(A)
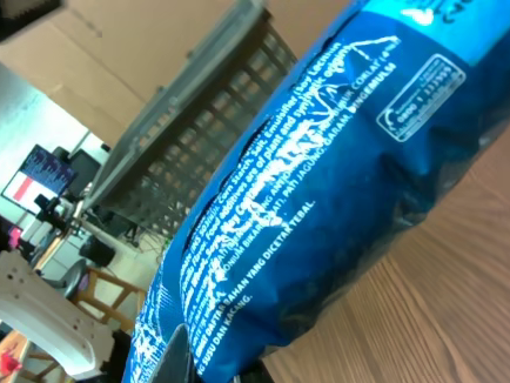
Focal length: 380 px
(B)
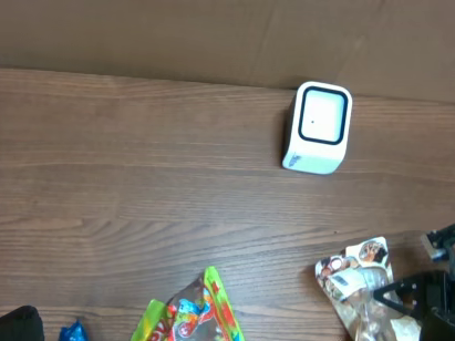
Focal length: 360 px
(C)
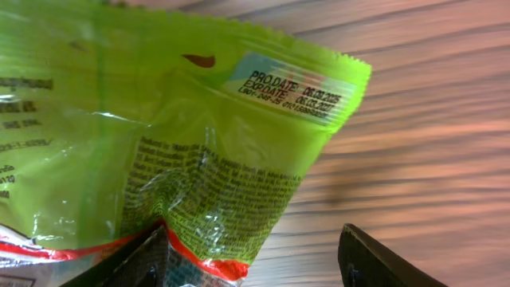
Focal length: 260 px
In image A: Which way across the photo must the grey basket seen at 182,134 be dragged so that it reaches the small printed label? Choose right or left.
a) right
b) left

a

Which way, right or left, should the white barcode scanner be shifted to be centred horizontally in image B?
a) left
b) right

a

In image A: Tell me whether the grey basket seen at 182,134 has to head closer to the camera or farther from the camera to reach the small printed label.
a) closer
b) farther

a

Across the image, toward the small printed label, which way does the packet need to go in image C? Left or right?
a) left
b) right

b

